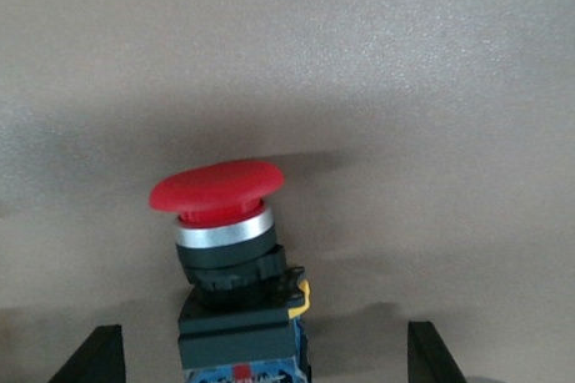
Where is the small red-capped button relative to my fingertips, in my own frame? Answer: left by 1.2 centimeters, then up by 5.2 centimeters, then back by 2.2 centimeters
